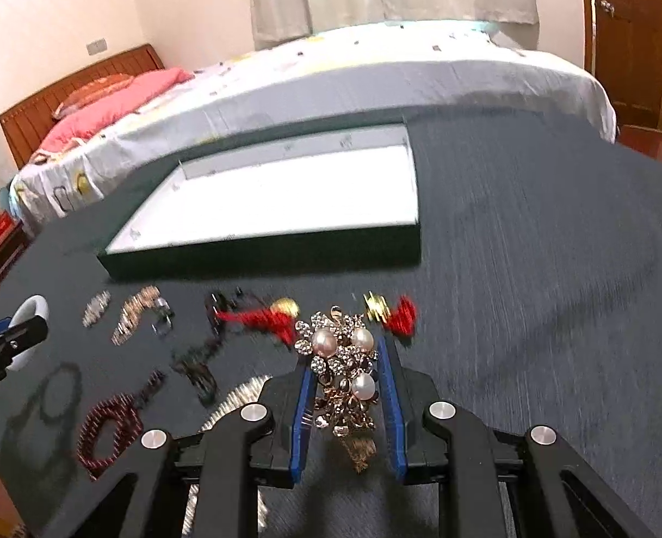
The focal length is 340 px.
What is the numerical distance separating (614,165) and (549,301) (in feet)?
0.875

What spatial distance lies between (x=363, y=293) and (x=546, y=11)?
7.056 ft

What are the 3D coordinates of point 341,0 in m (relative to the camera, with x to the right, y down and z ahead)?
(0.037, -1.482, 1.401)

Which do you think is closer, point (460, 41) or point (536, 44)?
point (460, 41)

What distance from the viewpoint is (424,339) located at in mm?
190

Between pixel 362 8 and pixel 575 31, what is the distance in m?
1.315

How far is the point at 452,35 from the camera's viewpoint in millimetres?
1016

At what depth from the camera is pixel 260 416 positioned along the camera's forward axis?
0.252 feet

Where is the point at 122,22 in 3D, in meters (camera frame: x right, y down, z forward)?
(-1.461, -1.667, 1.458)

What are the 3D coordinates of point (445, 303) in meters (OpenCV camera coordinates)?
(0.073, 0.022, 0.205)

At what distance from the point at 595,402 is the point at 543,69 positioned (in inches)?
22.97

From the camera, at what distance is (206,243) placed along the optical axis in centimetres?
25.7

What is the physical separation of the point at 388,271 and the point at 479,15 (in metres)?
1.883

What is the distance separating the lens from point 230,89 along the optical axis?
2.322 ft

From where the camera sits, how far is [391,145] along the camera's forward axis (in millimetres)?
382

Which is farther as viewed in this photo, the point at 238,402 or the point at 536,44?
the point at 536,44

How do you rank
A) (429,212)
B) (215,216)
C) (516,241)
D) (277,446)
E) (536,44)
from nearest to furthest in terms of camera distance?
(277,446), (516,241), (429,212), (215,216), (536,44)

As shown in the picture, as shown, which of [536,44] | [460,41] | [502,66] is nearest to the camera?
[502,66]

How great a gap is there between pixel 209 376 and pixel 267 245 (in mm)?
106

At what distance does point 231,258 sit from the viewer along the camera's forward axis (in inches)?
10.46

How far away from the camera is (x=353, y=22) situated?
1491 millimetres

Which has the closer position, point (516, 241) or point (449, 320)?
point (449, 320)

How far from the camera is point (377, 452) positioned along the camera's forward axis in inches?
5.74
